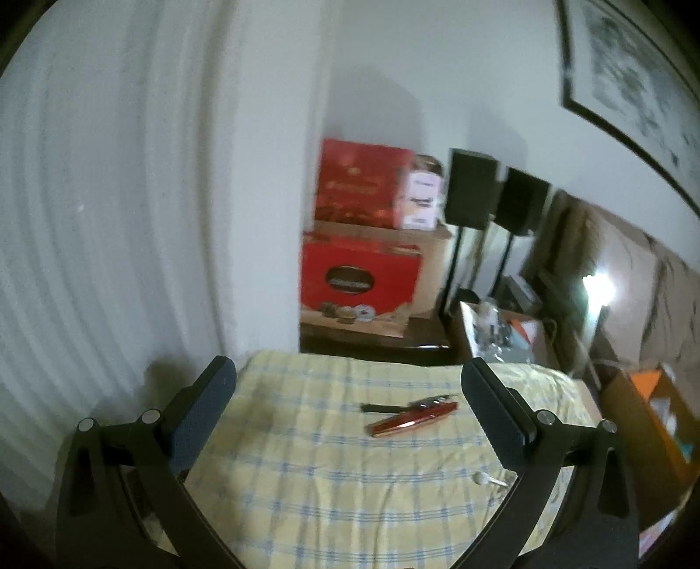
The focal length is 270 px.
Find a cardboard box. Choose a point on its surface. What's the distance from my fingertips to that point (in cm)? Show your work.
Where the fingertips would meet: at (347, 352), depth ≈ 13.1 cm
Cardboard box: at (358, 285), depth ≈ 64.1 cm
Forward = object depth − fingertip depth = 64.1 − 13.1 = 51.0 cm
Right of the fingertips ≈ 2.6 cm
Down from the fingertips ≈ -2.6 cm
Straight-line distance = √(forward² + right² + down²) = √(51.0² + 2.6² + (-2.6)²) = 51.1 cm
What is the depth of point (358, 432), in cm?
27.6
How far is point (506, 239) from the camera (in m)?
1.00
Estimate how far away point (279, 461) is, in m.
0.23
